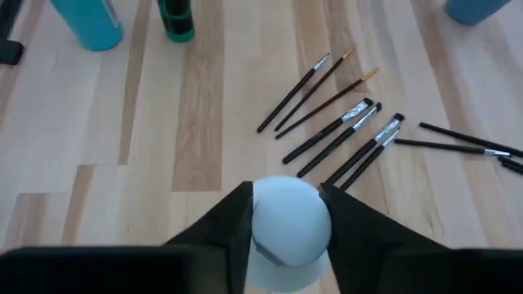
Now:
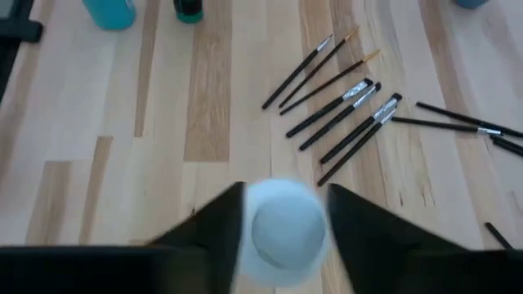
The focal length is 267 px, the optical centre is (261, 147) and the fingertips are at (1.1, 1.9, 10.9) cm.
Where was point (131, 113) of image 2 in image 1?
[116, 138]
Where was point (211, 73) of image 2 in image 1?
[202, 94]
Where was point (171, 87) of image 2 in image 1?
[159, 111]
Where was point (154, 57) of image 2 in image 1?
[142, 79]
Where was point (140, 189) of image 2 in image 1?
[123, 224]
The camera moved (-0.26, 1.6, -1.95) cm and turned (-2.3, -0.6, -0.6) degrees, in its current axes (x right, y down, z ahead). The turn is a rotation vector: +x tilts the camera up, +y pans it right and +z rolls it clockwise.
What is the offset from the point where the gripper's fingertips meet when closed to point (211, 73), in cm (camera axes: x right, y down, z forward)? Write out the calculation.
Match in image 1: (202, 94)
Lens distortion: small
Without the rotation = (202, 94) rotated by (2.3, 0.6, 0.6) degrees = (205, 82)
Parallax in y = 82 − 73 = 9 px, too small to triangulate
Depth ≈ 30.8 cm
Right of the camera ≈ -5.8 cm
Down from the camera ≈ -8.7 cm
Offset = (right, down, depth) − fingertips = (-5.8, -8.7, 30.8) − (1.1, 1.9, 10.9) = (-6.9, -10.6, 19.9) cm
Would the fingertips close on that exact spot? no
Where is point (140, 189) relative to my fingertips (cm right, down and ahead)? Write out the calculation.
Match in image 1: (123, 224)
Lens distortion: small
Without the rotation = (123, 224) rotated by (2.3, 0.6, 0.6) degrees = (127, 211)
Parallax in y = 211 − 189 = 22 px
Pixels from centre = 211 − 147 = 64 px
Depth = (focal length × move down − pixels from centre × move ahead) ÷ parallax = (267 × 1.6 − 64 × (-1.95)) ÷ 22 = (427.2 − (-124.8)) ÷ 22 = 552 ÷ 22 = 25.1 cm
Right of the camera = (x − centre x) × depth ÷ focal length = (140 − 261) × 25.1 ÷ 267 = -11.4 cm
Down from the camera = (y − centre y) × depth ÷ focal length = (189 − 147) × 25.1 ÷ 267 = 3.9 cm
Offset = (right, down, depth) − fingertips = (-11.4, 3.9, 25.1) − (1.1, 1.9, 10.9) = (-12.5, 2.0, 14.2) cm
Would the fingertips close on that exact spot? no
